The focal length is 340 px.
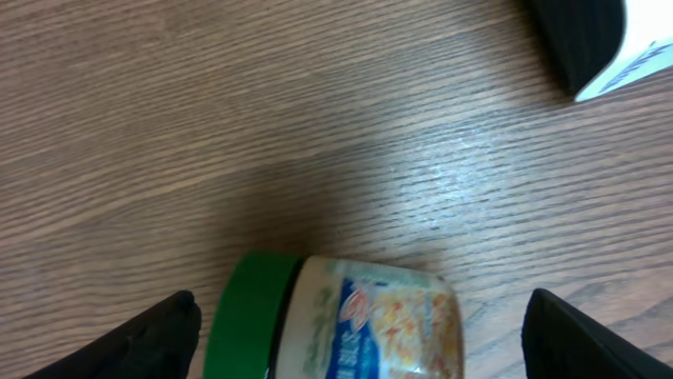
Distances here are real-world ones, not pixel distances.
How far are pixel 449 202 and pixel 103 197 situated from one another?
0.19 m

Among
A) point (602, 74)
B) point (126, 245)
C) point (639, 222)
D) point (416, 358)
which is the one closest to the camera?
point (416, 358)

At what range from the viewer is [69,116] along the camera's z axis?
195 millimetres

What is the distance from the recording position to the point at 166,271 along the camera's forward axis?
0.611ft

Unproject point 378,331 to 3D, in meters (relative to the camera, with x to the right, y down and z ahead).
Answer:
(0.012, 0.044, 0.107)

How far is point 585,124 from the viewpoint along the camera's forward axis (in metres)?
0.17

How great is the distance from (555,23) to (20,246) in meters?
0.30

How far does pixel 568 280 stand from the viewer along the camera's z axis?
16.3cm

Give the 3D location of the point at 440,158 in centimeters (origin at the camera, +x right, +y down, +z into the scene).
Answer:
(5.1, -1.6, 17.1)

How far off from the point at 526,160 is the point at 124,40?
22.7cm

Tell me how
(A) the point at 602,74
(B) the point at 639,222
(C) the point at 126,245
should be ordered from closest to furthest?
1. (A) the point at 602,74
2. (B) the point at 639,222
3. (C) the point at 126,245

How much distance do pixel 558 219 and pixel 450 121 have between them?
7.1 cm

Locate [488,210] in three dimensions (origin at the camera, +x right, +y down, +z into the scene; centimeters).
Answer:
(7.4, 0.9, 16.8)

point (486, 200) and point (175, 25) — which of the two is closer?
point (486, 200)

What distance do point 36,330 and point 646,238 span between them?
325mm

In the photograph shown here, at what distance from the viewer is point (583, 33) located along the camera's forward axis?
132mm

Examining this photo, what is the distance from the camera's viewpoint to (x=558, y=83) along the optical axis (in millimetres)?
166

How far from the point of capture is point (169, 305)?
0.08 metres

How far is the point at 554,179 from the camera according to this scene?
16.5cm

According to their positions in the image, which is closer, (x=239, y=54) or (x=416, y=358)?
(x=416, y=358)

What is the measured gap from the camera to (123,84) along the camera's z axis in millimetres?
192

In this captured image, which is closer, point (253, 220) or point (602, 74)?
point (602, 74)

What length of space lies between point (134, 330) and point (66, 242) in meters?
0.17
